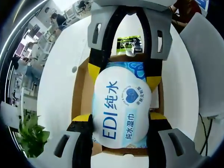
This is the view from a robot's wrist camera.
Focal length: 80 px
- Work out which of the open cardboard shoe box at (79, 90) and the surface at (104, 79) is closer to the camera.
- The surface at (104, 79).
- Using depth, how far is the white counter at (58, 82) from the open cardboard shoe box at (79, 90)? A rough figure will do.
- 0.24 metres.
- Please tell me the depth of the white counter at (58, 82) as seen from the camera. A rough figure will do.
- 0.42 metres.
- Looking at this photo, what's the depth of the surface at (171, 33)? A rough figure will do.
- 0.27 metres.
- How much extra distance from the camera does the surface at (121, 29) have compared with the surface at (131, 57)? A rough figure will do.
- 0.15 metres.
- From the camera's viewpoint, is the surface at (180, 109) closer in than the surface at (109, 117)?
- No.
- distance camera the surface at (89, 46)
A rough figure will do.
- 0.09 metres.
